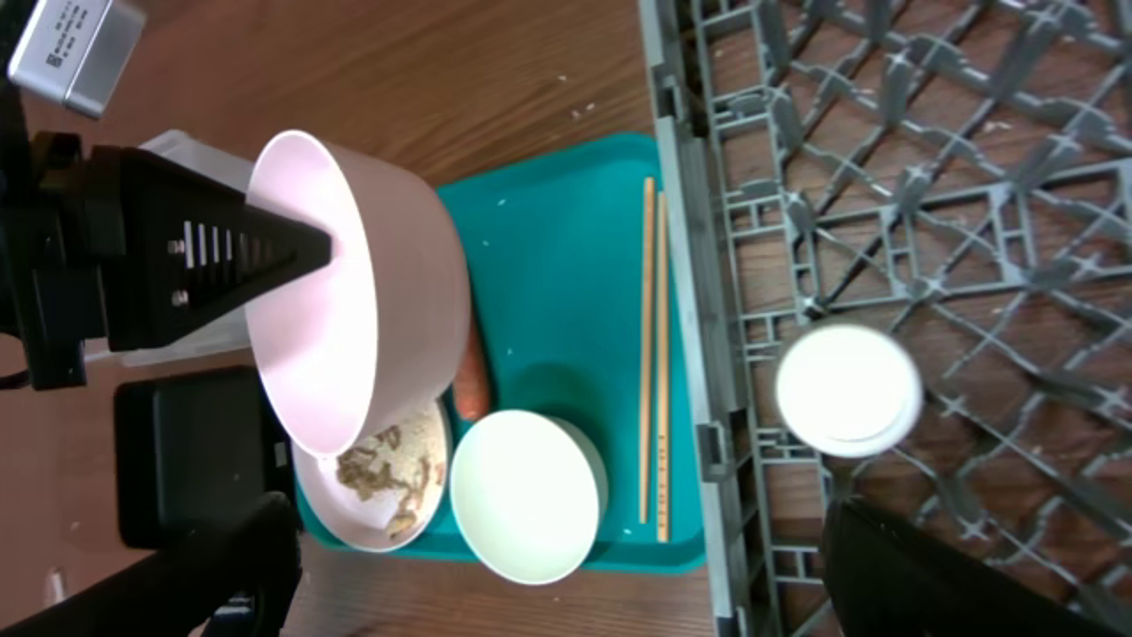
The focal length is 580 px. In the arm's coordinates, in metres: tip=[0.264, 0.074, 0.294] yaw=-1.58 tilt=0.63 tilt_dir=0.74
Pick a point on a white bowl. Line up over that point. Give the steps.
White bowl: pixel (527, 469)
Spot straight below the gripper: (770, 379)
Offset right in the image ≈ -0.158 m
Offset up in the image ≈ -0.069 m
Image right, in the arm's axes = (cos(yaw), sin(yaw)) = (cos(-1.58), sin(-1.58)) = (-0.009, -1.000)
Image up, in the arm's axes = (-sin(yaw), cos(yaw)) = (1.000, -0.009)
Move = offset right × image right + offset up × image up = -0.158 × (-0.009, -1.000) + (-0.069) × (1.000, -0.009) = (-0.068, 0.159) m
Target = tip + move = (0.264, 0.074) + (-0.068, 0.159) = (0.196, 0.233) m
Length of the move = √((-0.068)² + 0.159²) = 0.173 m
Lined up to begin with (within 0.02 m)? 0.173 ≥ 0.02, so no
